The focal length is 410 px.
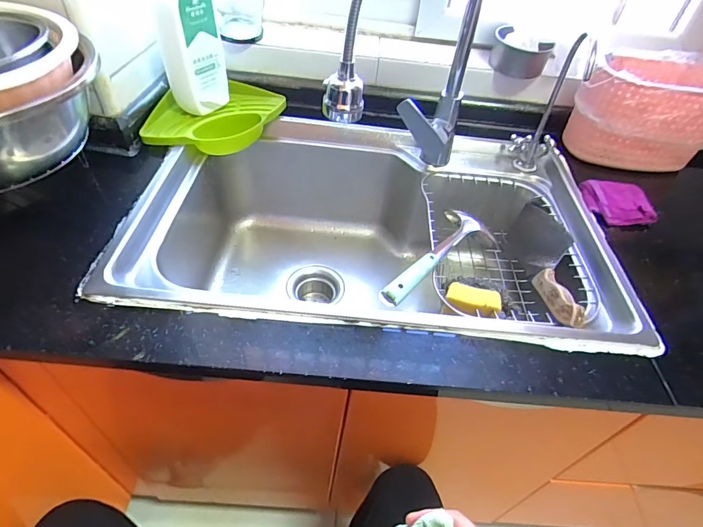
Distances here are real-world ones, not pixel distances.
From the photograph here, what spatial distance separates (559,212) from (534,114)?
254 millimetres

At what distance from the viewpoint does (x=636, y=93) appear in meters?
0.692

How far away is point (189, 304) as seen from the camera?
1.561 ft

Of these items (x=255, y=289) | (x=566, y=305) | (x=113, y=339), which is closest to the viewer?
(x=113, y=339)

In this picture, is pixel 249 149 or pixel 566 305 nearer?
pixel 566 305

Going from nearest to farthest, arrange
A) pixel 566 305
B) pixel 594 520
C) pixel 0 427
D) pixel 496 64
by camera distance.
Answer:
pixel 566 305, pixel 0 427, pixel 496 64, pixel 594 520

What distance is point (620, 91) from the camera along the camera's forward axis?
0.699 metres

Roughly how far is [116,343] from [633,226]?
2.545 feet

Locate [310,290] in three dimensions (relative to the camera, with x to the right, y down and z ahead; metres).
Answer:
(-0.084, 0.056, 0.850)

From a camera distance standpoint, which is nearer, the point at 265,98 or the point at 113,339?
the point at 113,339

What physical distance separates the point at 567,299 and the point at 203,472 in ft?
3.144

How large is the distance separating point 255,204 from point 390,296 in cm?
47.4

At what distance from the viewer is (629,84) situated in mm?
684

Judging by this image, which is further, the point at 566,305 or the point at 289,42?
the point at 289,42

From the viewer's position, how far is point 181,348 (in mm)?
444

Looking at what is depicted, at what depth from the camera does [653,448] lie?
1.070 meters

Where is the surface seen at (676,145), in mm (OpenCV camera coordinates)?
(600, -217, 763)

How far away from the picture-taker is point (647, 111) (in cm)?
70.6

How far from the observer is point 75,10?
0.547 m

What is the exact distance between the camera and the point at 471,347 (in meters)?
0.476

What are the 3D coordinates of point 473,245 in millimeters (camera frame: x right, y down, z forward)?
(229, -34, 778)

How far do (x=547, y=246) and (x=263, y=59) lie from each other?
24.42 inches

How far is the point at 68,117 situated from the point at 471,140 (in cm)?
68.4
